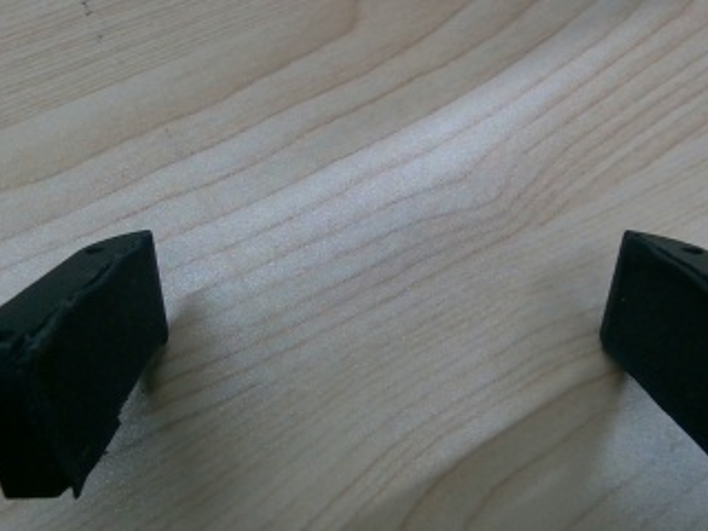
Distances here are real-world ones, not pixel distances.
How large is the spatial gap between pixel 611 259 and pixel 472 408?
0.047 m

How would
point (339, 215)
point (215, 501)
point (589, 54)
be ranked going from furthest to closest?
point (589, 54), point (339, 215), point (215, 501)

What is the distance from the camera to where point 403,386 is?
9.6 centimetres

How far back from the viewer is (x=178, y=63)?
0.125 m

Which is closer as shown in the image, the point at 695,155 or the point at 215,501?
the point at 215,501

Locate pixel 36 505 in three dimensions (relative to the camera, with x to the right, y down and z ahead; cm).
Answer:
(-5.7, 4.3, 8.5)

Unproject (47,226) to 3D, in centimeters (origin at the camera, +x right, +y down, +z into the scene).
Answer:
(-6.9, -0.9, 10.7)

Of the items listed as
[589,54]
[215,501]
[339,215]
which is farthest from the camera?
[589,54]

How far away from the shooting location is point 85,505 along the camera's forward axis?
86 mm

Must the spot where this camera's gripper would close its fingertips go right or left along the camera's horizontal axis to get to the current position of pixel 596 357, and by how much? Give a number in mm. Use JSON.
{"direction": "right", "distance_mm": 41}

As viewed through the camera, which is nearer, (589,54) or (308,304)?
(308,304)

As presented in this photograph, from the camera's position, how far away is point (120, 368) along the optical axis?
73mm

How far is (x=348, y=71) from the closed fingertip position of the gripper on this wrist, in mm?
55

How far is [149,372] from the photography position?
0.313 ft

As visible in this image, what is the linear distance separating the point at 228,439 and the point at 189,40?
0.103m

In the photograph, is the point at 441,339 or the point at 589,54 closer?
the point at 441,339

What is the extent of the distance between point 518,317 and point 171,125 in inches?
3.68

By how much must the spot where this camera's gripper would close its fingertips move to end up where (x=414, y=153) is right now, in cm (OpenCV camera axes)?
(0.6, -2.9, 0.5)

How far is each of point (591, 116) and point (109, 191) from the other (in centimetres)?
12.0

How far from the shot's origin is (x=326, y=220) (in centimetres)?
10.9

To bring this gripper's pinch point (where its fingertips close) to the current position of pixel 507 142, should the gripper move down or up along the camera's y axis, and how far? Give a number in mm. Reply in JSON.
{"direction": "up", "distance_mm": 32}

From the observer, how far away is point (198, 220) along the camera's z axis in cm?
10.9

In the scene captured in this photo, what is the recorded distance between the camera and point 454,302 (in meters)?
0.102

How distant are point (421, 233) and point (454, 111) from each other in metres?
0.036

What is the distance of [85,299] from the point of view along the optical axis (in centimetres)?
6.5

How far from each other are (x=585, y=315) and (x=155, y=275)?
0.283 ft

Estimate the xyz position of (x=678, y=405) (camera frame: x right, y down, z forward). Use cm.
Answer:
(5.1, 2.2, 7.5)
